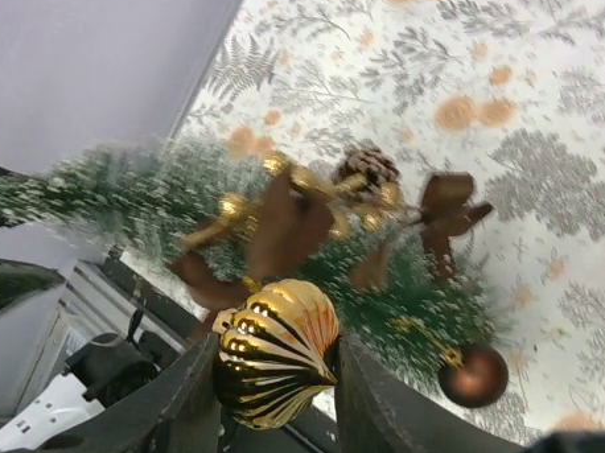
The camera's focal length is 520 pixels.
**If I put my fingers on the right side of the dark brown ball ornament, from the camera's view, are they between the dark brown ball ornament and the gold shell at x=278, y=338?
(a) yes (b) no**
b

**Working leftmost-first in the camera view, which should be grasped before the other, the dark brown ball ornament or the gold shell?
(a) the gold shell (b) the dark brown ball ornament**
a

